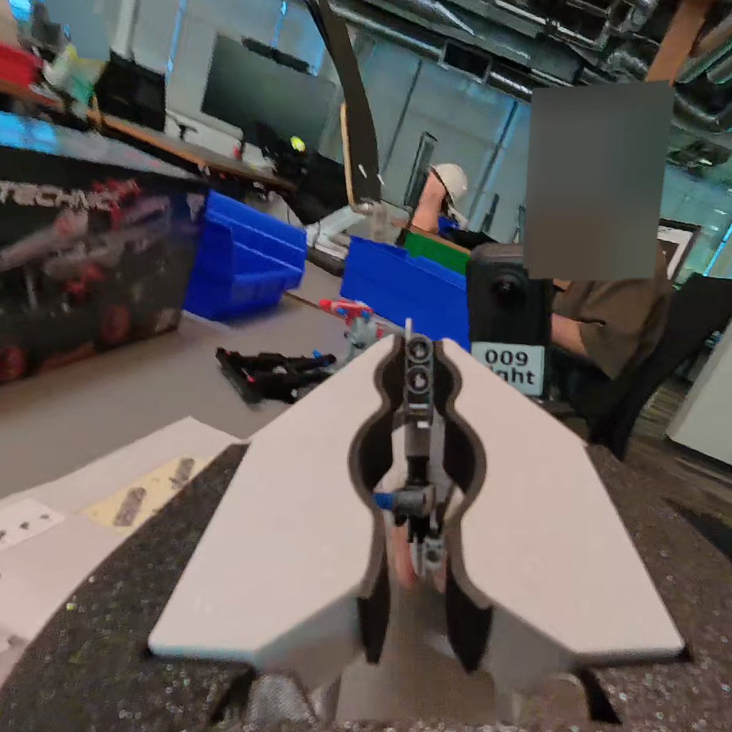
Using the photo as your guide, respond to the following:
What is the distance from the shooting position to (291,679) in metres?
0.064

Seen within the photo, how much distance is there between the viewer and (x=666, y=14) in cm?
393.0

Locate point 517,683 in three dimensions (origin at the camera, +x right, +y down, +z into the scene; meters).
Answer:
(0.021, 0.043, 0.067)

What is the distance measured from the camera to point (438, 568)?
0.182 metres

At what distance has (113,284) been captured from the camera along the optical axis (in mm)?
419

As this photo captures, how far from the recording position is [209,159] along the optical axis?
3.313 meters

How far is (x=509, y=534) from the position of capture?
76 mm

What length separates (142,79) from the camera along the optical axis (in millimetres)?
4446

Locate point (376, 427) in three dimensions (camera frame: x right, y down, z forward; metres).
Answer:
(0.003, 0.013, 0.101)

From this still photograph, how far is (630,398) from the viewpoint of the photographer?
1.248 meters

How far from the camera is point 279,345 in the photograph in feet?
1.979

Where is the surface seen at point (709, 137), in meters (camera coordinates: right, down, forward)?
(3.155, -2.039, 4.721)

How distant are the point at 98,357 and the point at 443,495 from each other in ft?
1.154
